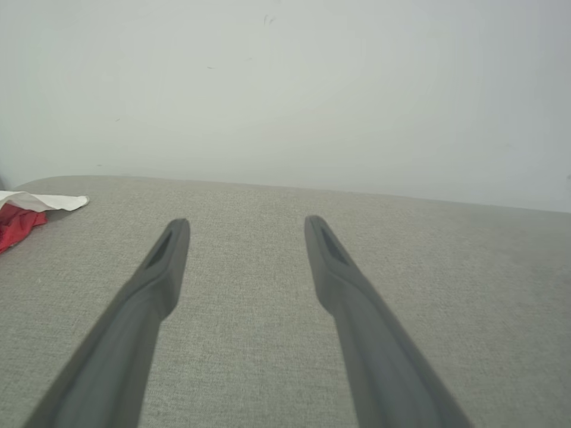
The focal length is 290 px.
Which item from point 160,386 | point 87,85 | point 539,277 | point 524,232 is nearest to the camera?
point 160,386

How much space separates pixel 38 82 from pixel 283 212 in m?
0.594

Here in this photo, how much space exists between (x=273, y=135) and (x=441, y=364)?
50.6 centimetres

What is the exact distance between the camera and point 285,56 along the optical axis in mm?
549

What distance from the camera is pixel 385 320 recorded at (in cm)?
6.7

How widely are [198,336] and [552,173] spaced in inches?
33.88

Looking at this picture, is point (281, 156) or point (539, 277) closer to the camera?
point (539, 277)

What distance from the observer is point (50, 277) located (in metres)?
0.256

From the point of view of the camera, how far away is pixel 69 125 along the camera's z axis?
1.935 feet

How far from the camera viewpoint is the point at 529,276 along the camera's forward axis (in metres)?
0.345

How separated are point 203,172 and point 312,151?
0.834 ft

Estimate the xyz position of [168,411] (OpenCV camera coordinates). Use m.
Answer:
(-0.076, 0.129, 0.184)

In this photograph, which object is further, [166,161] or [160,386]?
[166,161]

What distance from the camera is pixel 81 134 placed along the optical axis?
602mm

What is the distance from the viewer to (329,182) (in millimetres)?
684

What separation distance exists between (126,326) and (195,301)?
201 mm

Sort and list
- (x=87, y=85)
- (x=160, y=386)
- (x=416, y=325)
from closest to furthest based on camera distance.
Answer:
(x=160, y=386) < (x=416, y=325) < (x=87, y=85)

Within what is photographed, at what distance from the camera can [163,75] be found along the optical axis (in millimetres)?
552

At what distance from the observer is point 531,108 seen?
0.621 m

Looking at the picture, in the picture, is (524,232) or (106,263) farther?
(524,232)

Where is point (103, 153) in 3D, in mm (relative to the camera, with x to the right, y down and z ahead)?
(-417, -139, 627)

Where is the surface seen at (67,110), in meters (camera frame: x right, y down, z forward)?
(-0.470, -0.223, 0.574)

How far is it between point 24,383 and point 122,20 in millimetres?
590
